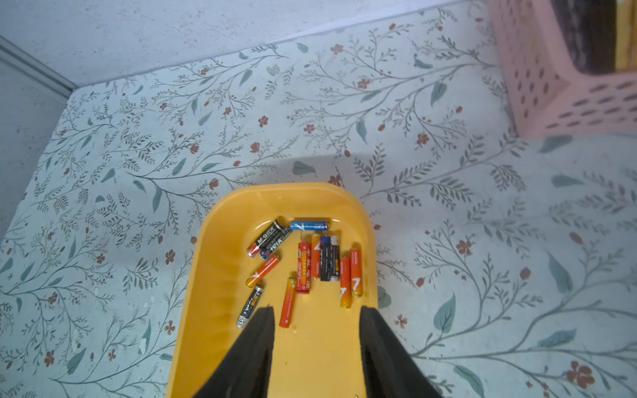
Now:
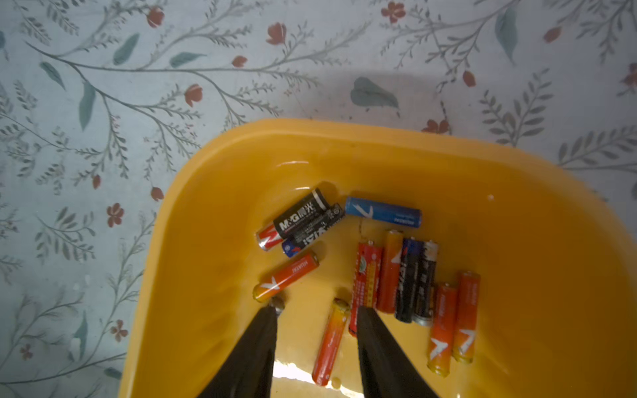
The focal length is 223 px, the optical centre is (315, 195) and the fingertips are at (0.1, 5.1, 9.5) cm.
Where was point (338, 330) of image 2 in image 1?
[291, 293]
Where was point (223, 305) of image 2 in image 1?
[229, 292]
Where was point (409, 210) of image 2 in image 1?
[321, 222]
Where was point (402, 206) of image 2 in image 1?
[318, 221]
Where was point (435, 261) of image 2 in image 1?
[336, 245]
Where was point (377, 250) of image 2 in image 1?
[306, 244]
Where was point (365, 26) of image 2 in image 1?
[296, 137]
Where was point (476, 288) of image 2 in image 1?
[356, 255]
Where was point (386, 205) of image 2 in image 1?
[310, 221]
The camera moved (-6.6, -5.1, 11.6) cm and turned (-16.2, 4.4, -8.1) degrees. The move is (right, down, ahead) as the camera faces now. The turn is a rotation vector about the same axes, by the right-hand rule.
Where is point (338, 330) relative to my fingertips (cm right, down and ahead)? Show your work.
Match in image 1: (291, 293)
Lens distortion: small
Without the rotation = (291, 293) rotated by (16.2, -4.4, 8.1) degrees = (267, 220)
Parallax in y = 220 - 330 = -110 px
Pixels from centre = 220 - 195 = 25 px
Depth = (focal length * move down - pixels from centre * move ahead) / parallax = (223 * (-5.1) - 25 * 11.6) / (-110) = (-1137.3 - 290) / (-110) = -1427.3 / (-110) = 13.0 cm
Right of the camera ≈ 1.3 cm
Down from the camera ≈ 7.4 cm
From the fingertips = (right, down, depth) - fingertips = (1.3, 7.4, 13.0) - (0.1, 5.1, 9.5) = (1.2, 2.3, 3.5) cm
Is that point where the fingertips would close? no
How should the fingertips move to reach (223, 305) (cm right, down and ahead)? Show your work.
Match in image 1: (229, 292)
Lens distortion: small
Without the rotation = (229, 292) rotated by (16.2, -4.4, 8.1) degrees = (207, 212)
Parallax in y = 212 - 305 = -93 px
Pixels from centre = 212 - 195 = 17 px
Depth = (focal length * move down - pixels from centre * move ahead) / parallax = (223 * (-5.1) - 17 * 11.6) / (-93) = (-1137.3 - 197.2) / (-93) = -1334.5 / (-93) = 14.3 cm
Right of the camera ≈ -6.0 cm
Down from the camera ≈ 6.7 cm
From the fingertips = (right, down, depth) - fingertips = (-6.0, 6.7, 14.3) - (0.1, 5.1, 9.5) = (-6.1, 1.6, 4.8) cm
Is that point where the fingertips would close? no
